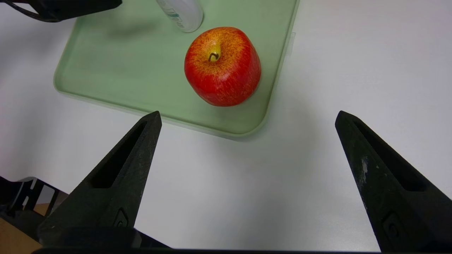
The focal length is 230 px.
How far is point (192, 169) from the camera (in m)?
0.28
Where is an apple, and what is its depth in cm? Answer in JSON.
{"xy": [221, 66], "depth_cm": 21.0}
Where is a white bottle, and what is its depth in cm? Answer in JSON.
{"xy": [182, 11], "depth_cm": 28.6}
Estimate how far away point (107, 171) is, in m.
0.08
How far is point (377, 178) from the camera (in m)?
0.08
